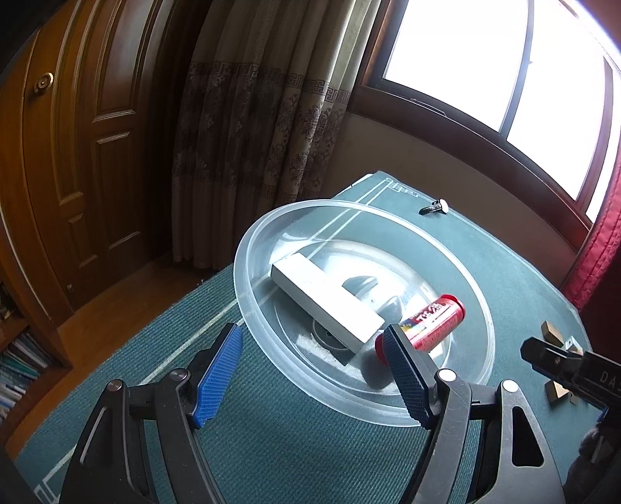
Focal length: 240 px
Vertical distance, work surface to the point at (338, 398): 3.4 cm
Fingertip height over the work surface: 2.7 cm
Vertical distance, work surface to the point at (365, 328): 1.8 cm
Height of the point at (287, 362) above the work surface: 3.4 cm
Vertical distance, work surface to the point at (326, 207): 2.9 cm
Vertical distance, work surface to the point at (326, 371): 0.0 cm
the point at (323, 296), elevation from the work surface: 1.7 cm
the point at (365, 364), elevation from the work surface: 0.0 cm
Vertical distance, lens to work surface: 13.5 cm
